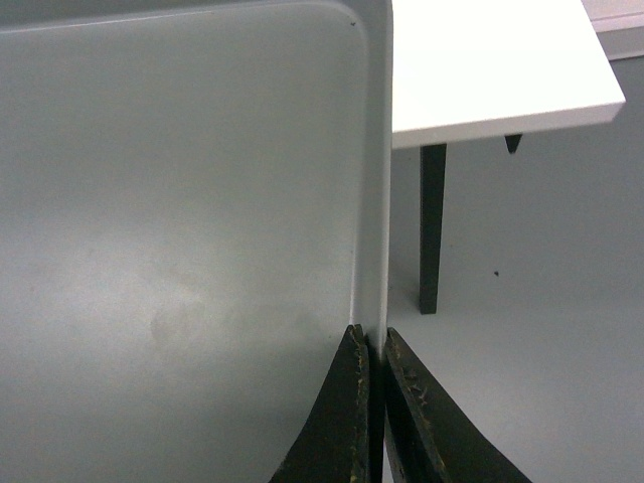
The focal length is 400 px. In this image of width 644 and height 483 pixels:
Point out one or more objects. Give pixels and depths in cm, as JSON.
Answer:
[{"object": "tray", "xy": [181, 201], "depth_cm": 12.8}]

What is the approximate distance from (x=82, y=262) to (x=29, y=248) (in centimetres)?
2.0

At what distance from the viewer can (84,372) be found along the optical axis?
0.370 feet

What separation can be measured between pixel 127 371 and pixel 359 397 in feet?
0.24

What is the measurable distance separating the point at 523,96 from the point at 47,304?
332 millimetres

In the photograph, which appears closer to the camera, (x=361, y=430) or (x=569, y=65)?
(x=361, y=430)

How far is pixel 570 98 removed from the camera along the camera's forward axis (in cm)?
30.7

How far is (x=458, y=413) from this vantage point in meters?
0.07

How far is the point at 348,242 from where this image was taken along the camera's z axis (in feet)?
0.38

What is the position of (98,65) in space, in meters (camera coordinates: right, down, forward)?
(-0.089, -0.071, 0.154)

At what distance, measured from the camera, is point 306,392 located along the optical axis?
0.10 m

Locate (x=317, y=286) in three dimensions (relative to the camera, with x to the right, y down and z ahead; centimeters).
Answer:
(-0.4, 1.0, 11.3)

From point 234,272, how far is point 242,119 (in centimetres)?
5.6

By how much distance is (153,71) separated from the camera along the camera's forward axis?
0.15m

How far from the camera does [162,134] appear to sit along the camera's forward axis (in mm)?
139

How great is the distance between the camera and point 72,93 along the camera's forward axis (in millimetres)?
150

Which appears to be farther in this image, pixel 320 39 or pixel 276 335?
pixel 320 39

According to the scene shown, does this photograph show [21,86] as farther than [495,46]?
No
